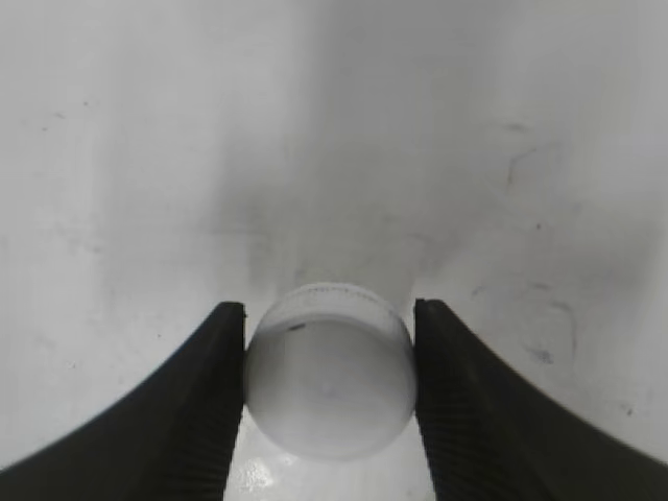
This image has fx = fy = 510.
From where this photo was taken, how far away is the spot at pixel (348, 338)? Answer: about 10.5 centimeters
Estimate how far from the lens the cap seen at (330, 388) is. Answer: about 10.7 centimeters
How far back from the lens is the spot at pixel (300, 179)? Answer: about 12.9 centimeters
whether the spot at pixel (443, 189) is farther from the viewer than the spot at pixel (215, 327) Answer: yes
Give the depth of the spot at pixel (63, 45) relative to the camera. Answer: about 12.3 centimeters
